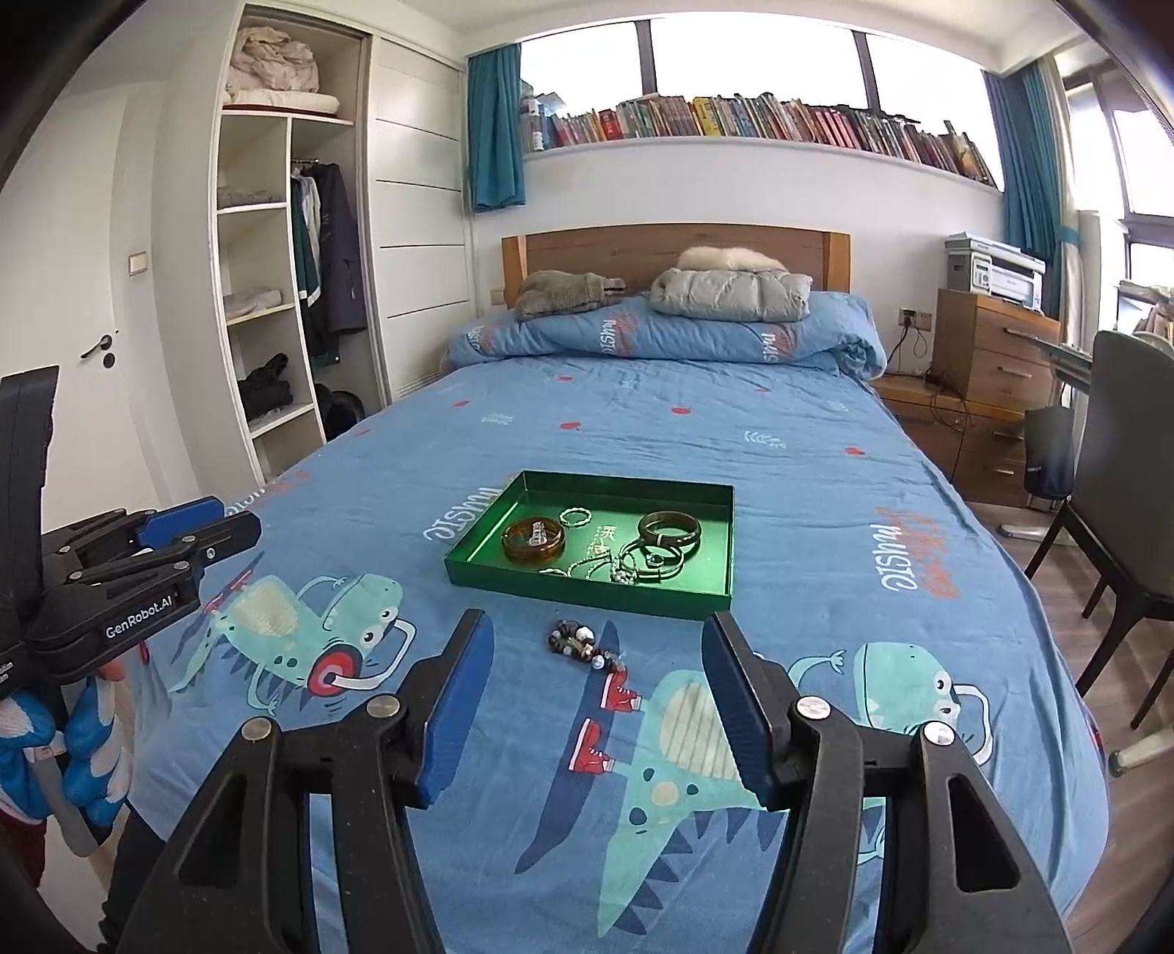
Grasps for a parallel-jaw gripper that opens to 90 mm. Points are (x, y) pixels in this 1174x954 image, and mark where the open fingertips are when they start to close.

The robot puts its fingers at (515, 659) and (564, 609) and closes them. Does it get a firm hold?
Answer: No

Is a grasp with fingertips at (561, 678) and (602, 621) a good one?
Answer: Yes

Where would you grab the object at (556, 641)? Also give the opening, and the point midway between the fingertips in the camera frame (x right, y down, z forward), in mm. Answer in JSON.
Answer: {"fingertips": [[568, 669], [599, 632]], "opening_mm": 50, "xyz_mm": [-12, 133, 388]}

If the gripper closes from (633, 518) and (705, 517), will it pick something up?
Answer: No

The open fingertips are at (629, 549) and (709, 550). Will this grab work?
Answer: No

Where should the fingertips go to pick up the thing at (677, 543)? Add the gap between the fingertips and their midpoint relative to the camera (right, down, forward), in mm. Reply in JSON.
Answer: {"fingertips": [[631, 532], [707, 533]], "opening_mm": 90, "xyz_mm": [84, 38, 531]}

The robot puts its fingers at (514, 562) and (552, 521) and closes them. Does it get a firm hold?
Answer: Yes

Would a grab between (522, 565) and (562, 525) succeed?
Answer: Yes

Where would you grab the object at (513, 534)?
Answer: [[496, 548], [569, 534]]

